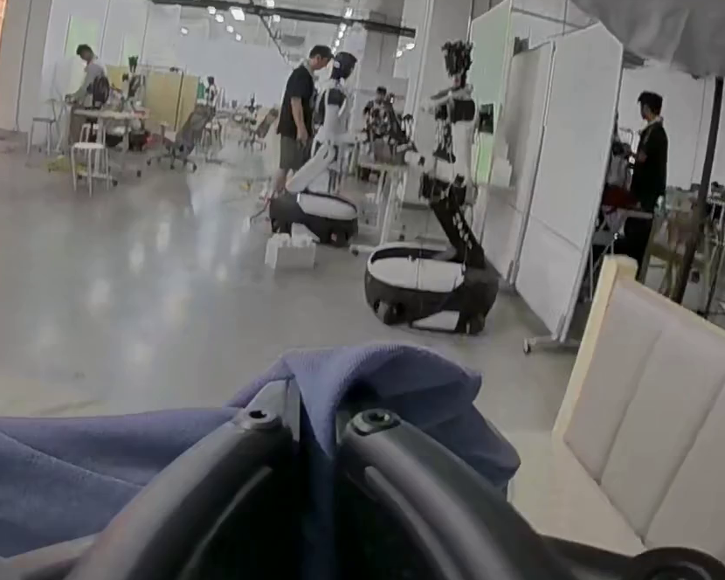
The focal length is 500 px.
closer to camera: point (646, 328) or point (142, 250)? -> Point (646, 328)
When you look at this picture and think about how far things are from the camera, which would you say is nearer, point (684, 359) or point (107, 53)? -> Point (684, 359)
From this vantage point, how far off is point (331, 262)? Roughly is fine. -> 3.6 metres
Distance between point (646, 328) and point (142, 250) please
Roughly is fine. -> 3.1 metres
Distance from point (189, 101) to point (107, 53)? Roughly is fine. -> 1.7 metres
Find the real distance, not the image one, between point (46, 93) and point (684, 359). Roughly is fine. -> 7.3 metres
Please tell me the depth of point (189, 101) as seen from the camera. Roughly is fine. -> 6.0 metres
